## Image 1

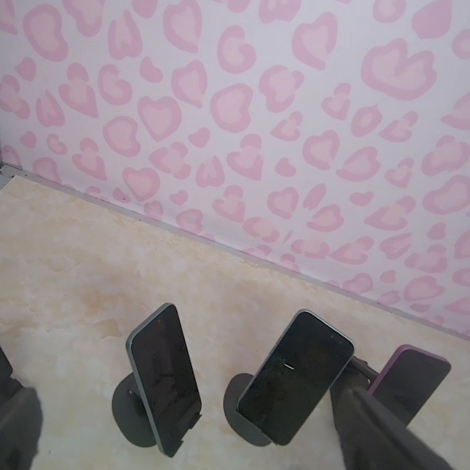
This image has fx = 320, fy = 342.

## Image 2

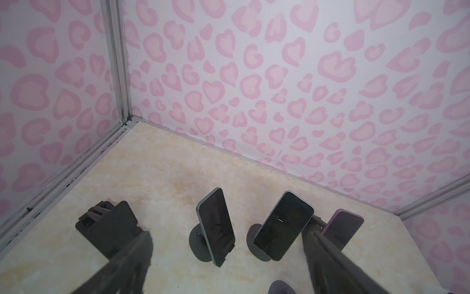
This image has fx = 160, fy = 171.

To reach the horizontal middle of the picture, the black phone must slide left.
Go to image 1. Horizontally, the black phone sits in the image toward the right.
